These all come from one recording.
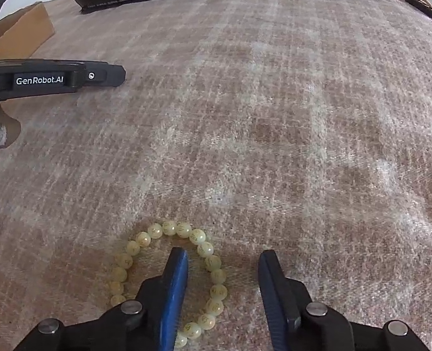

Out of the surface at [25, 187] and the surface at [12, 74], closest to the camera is the surface at [12, 74].
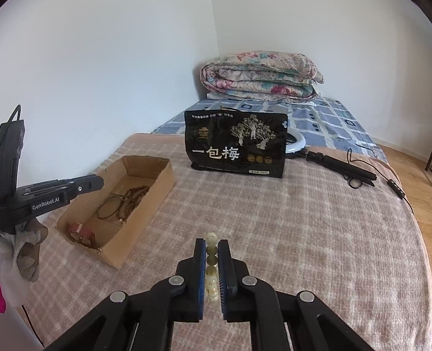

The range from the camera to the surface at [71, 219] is 310 mm.
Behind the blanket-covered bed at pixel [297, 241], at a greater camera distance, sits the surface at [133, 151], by 338 mm.
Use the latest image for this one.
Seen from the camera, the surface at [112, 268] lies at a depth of 262 mm.
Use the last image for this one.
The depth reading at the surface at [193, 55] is 1029 mm.
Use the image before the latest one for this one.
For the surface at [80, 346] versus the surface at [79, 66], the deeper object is the surface at [79, 66].
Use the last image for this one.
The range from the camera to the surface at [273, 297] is 62 mm.
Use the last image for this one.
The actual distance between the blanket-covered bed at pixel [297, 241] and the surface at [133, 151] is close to 582 mm.
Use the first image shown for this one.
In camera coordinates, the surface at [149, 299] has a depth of 81 mm.
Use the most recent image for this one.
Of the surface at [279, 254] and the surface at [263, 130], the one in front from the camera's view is the surface at [279, 254].
